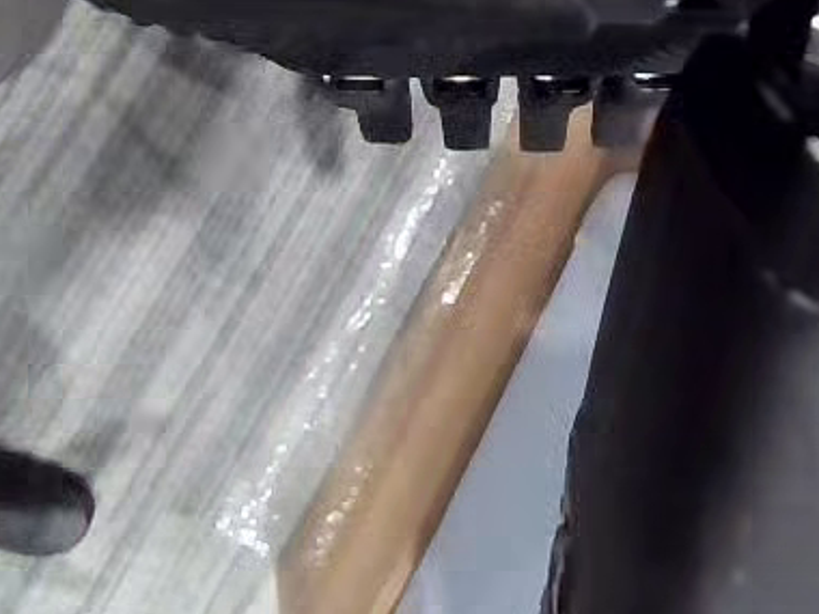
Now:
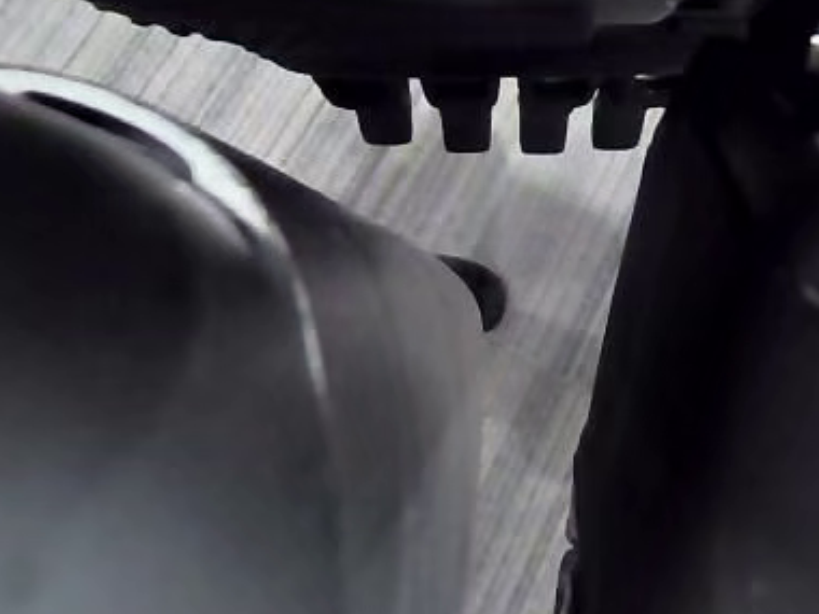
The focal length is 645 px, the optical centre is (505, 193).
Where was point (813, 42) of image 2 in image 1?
moved
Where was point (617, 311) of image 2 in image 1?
on the gripper
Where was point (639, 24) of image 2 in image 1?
on the gripper
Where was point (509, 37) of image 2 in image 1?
on the gripper
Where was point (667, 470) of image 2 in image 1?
on the gripper
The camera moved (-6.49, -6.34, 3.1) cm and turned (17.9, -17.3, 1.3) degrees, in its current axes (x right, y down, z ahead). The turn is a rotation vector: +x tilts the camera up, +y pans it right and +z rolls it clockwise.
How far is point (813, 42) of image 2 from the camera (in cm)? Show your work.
In image 1: it moved, so can't triangulate
Estimated depth ~ 5.7 cm
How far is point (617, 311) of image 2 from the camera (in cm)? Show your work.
In image 1: it moves with the camera, so can't triangulate
Estimated depth ~ 7.5 cm
